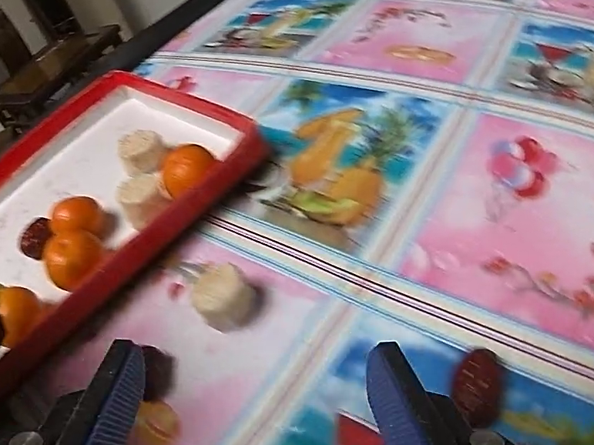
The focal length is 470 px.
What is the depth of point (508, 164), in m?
0.230
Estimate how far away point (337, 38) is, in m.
0.375
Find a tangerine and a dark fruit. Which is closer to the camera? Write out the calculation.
Tangerine: at (190, 162), depth ≈ 26.6 cm
Dark fruit: at (477, 391), depth ≈ 15.0 cm
Compare the depths: 15.0 < 26.6
Closer: dark fruit
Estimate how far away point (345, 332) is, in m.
0.202
